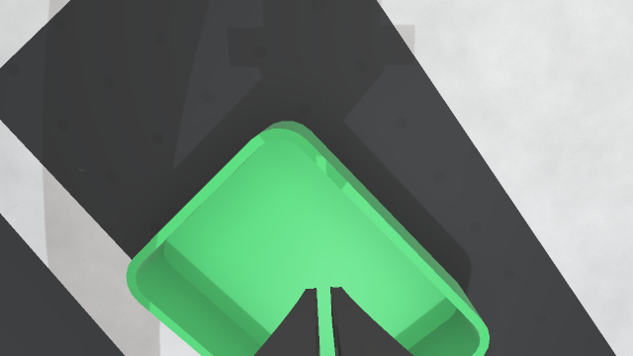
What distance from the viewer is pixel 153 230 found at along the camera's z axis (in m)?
0.282

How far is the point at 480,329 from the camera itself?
0.242 metres

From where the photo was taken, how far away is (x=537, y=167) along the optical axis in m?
0.263

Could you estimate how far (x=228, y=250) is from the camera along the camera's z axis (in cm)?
28.1

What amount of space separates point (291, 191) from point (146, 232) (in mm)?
114

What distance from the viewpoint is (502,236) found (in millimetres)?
275

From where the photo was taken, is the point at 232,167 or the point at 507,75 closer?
the point at 232,167

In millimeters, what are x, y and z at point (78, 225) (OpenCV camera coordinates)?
(-178, 36, 283)

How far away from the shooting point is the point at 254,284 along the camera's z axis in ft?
0.941

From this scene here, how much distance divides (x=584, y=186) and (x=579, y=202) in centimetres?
1.2

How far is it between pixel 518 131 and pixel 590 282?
13.1cm

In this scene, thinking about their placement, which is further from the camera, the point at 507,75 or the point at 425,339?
the point at 425,339

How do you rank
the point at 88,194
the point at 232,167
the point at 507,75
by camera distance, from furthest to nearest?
1. the point at 88,194
2. the point at 507,75
3. the point at 232,167

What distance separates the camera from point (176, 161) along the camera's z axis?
0.881ft

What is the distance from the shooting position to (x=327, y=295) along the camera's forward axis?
0.287 m

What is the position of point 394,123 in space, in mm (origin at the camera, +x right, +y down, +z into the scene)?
(53, -37, 258)

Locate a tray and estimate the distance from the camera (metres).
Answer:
[293,250], 0.279 metres

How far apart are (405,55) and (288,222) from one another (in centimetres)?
13.9
